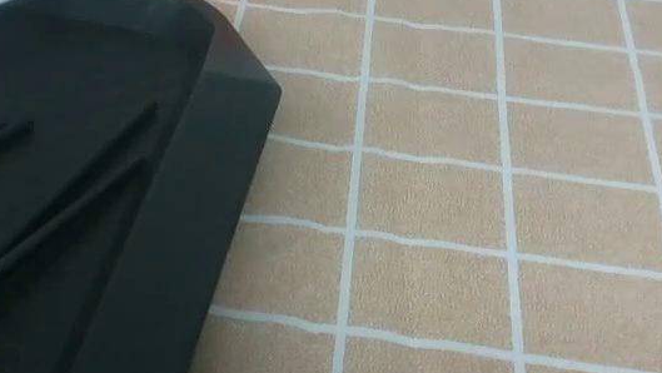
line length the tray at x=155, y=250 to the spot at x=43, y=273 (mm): 36
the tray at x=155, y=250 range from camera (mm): 291
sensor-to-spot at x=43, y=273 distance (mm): 304
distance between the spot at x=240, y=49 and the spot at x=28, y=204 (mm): 86
